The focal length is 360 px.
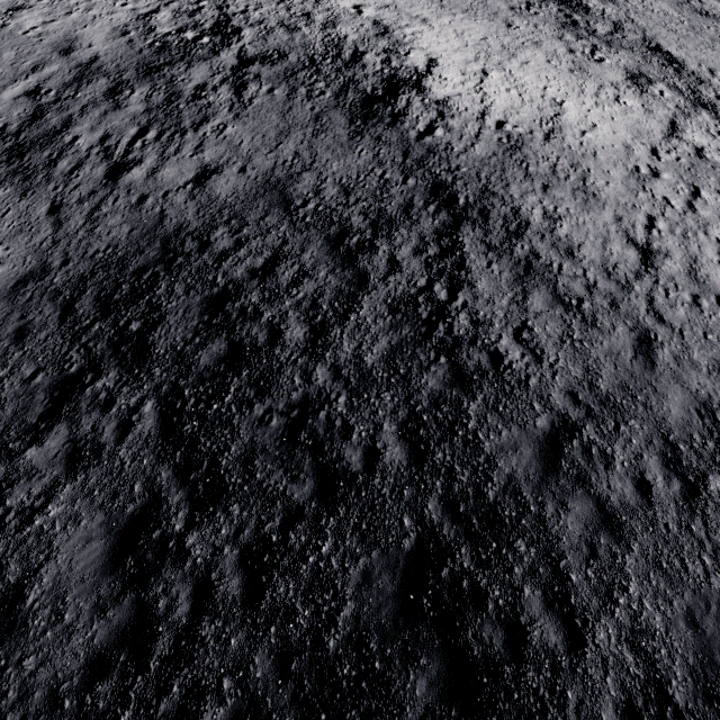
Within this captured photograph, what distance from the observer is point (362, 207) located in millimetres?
12102

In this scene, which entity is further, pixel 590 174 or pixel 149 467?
pixel 590 174

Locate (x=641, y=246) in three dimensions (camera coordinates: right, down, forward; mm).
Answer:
(9278, -3722, 11852)

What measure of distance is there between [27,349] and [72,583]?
607 cm

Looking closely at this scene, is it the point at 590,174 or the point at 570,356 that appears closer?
the point at 570,356

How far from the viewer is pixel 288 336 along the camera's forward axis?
9.62 m

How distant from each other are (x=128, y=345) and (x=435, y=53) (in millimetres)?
21329

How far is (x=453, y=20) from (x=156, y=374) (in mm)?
28028

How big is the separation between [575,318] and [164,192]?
533 inches

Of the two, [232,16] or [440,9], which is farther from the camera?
[440,9]

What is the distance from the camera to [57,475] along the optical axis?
802 centimetres

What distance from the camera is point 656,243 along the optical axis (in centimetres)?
1202

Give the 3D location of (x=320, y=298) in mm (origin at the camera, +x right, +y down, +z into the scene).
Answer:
(-1134, -1740, 10219)

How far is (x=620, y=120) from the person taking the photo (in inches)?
679

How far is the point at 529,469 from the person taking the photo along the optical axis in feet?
25.9

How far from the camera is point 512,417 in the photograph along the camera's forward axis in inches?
335

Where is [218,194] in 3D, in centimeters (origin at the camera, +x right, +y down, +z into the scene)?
(-478, -562, 1220)

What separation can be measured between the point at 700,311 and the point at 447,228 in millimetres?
7711

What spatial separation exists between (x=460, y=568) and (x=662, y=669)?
3.59m

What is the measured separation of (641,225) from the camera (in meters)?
12.5

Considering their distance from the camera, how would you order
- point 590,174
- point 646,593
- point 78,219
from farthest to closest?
point 590,174, point 78,219, point 646,593

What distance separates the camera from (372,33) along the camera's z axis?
19797mm

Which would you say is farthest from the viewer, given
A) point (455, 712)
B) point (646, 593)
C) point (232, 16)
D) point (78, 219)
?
point (232, 16)
